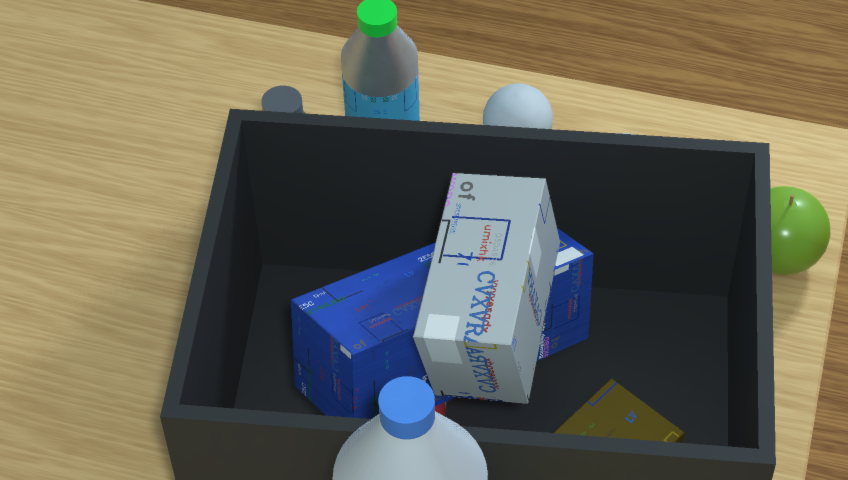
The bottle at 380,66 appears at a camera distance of 1.38 m.
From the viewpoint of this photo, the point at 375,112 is 1.42 m away.
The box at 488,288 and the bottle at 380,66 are 0.29 m apart.
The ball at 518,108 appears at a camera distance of 1.44 m.
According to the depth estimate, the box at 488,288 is 1.15 m from the camera.
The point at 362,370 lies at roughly 1.17 m from the camera.
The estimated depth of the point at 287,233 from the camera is 1.38 m.
